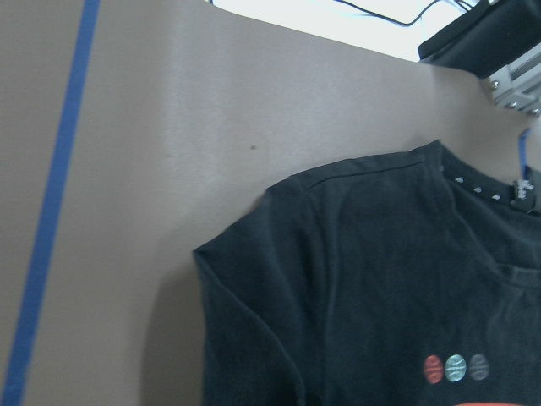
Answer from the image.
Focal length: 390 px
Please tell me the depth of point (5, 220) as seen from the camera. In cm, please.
Approximately 21.6 cm.

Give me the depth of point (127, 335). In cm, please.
Approximately 21.9 cm.

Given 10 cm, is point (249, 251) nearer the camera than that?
No.

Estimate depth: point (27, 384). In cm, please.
Approximately 19.6 cm.

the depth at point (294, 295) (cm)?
Approximately 25.7 cm.

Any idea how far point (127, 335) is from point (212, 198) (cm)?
Approximately 9.8 cm.

